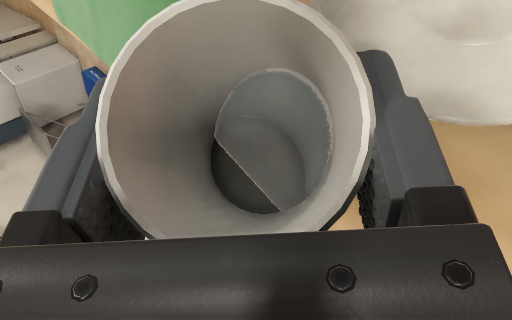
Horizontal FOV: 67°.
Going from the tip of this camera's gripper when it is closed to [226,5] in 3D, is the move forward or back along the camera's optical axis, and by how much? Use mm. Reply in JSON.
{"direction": "back", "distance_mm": 29}

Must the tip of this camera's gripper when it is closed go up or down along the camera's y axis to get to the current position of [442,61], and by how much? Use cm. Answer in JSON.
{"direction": "up", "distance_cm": 1.8}

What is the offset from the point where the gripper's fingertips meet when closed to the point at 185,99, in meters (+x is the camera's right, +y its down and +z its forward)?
(-0.022, -0.005, 0.010)

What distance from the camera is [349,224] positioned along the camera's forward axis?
0.775ft

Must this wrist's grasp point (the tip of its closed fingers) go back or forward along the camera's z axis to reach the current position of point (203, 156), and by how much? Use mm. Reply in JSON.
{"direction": "forward", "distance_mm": 48}

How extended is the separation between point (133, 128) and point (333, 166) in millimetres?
65

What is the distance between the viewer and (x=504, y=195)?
16.0 centimetres

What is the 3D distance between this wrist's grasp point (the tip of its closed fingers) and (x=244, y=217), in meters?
0.053

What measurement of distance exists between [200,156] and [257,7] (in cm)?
8.6

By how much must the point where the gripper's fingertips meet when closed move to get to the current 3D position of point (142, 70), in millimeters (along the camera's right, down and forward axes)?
(-28, -8, -22)

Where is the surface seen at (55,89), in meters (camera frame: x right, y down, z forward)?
(-1.399, -0.492, 2.706)

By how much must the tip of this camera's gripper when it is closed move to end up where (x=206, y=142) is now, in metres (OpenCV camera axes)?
(-0.020, 0.009, 0.050)

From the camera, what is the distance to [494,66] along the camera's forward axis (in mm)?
126

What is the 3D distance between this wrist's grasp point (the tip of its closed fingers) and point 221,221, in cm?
4.1

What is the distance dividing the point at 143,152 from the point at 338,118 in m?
0.061

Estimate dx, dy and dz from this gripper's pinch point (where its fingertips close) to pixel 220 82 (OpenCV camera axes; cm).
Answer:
(-1.0, -1.3, 1.9)

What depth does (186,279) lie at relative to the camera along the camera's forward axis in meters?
0.065

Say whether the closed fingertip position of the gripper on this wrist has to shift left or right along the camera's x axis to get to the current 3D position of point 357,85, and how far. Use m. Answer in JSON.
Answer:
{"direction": "right", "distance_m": 0.028}

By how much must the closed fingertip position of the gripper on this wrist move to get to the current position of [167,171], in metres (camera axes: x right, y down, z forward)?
(-0.027, 0.021, 0.003)

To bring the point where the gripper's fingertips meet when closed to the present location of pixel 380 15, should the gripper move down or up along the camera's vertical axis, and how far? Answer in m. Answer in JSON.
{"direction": "up", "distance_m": 0.037}
